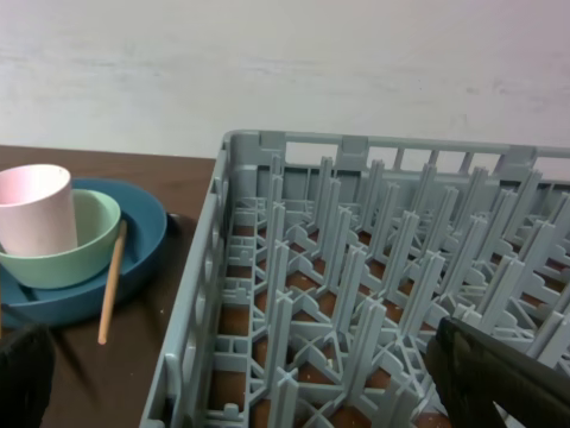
(1) State the distance between the gripper fingertips and the pink cup. Give it in centimetres.
Solution: 31.8 cm
(2) How far in front of the end effector tip, along its axis, is the dark blue plate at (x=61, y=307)? Give it in centimetres.
Solution: 15.4 cm
(3) how far is the dark blue plate off the gripper centerline, left or right? Give it in centimetres.
Solution: 12.9 cm to the left
